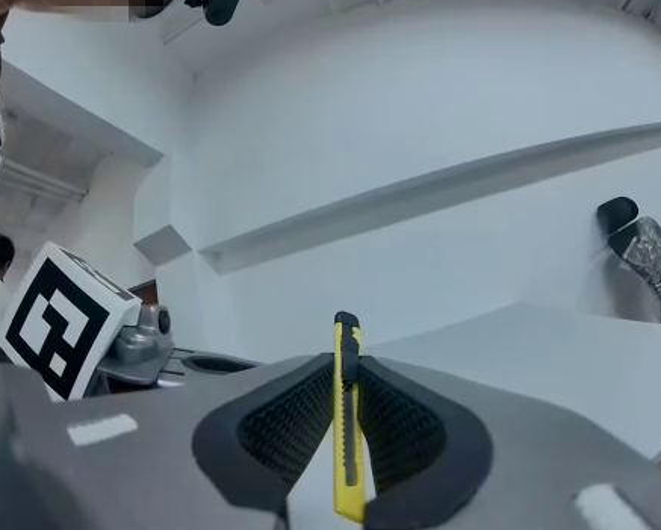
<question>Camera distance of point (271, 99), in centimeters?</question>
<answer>126.5 cm</answer>
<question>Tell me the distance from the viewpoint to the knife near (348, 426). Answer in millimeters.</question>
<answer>100 mm</answer>
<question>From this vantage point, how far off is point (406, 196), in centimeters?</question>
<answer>115.2 cm</answer>
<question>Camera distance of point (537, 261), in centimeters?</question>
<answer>92.4 cm</answer>
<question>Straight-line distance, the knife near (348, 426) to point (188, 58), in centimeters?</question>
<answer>250.4 cm</answer>
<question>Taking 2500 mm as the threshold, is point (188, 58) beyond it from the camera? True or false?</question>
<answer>false</answer>
